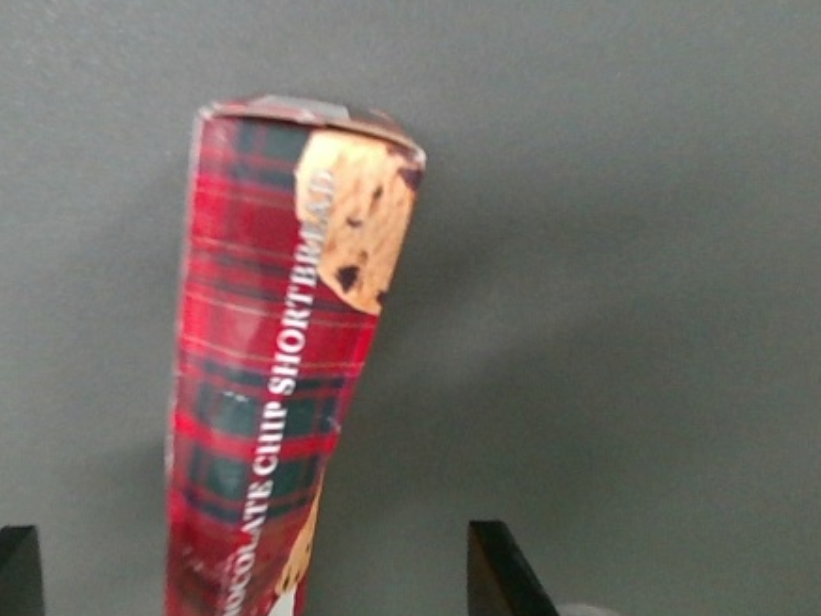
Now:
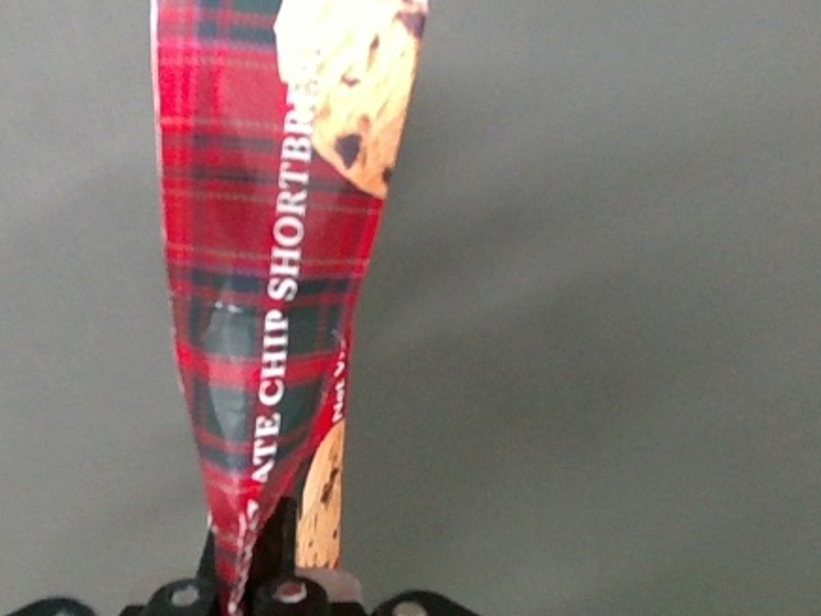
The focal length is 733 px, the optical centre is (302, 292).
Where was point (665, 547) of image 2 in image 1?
[674, 566]
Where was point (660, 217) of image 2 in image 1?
[676, 138]
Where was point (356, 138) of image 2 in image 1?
moved
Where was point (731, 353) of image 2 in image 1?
[764, 320]
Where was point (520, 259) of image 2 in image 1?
[493, 187]
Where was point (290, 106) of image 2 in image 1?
moved
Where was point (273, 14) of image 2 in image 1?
moved
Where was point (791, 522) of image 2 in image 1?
out of view
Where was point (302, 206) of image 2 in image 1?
moved
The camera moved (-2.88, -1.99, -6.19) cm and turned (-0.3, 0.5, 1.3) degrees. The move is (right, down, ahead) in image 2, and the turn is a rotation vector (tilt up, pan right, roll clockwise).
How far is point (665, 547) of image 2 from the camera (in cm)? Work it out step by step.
Same point in image 1: (674, 566)
Lens distortion: small
Corrected for the turn = (674, 566) rotated by (0.3, -0.5, -1.3) degrees = (671, 552)
Parallax in x = 671 - 665 = 6 px, too small to triangulate
Depth by eye ≈ 31.4 cm
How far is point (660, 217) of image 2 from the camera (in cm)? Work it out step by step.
Same point in image 1: (676, 138)
Lens distortion: small
Corrected for the turn = (676, 138) rotated by (0.3, -0.5, -1.3) degrees = (665, 126)
Parallax in y = 126 - 217 = -91 px
Pixels from centre = 126 - 292 = -166 px
Depth = (focal length × move down - pixels from centre × move ahead) / parallax = (733 × (-1.99) - (-166) × (-6.19)) / (-91) = (-1458.67 - 1027.54) / (-91) = -2486.21 / (-91) = 27.3 cm
